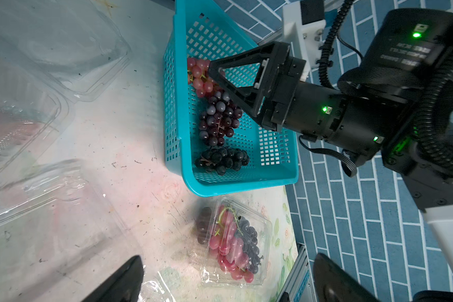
Is the separation between the teal basket seen at (242, 184) and the tool tip below 9.5 cm? -> no
